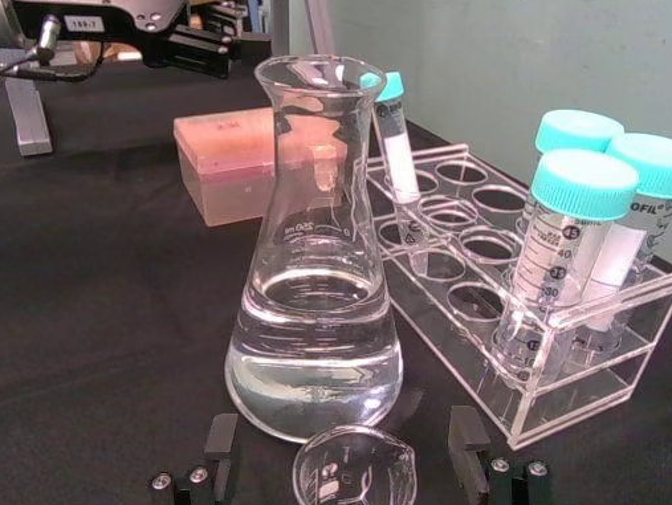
Input: For this image, determine the depth of the conical flask seen at (314, 313). [cm] Round it. Tell me briefly.
Output: I'd estimate 21 cm.
Input: distance camera point (191, 80)
[cm] Round it. Tell me briefly.
Output: Depth: 66 cm.
Input: farther from camera: point (117, 108) or point (72, 237)? Tell me briefly.
Output: Probably point (117, 108).
Input: Camera-to-point (499, 497) range? [cm] Round it. Tell me briefly.
Output: Point (499, 497) sits about 12 cm away.
Input: Which has the larger distance to the camera, point (73, 96) or point (664, 370)? Tell me briefly.
Output: My answer is point (73, 96).
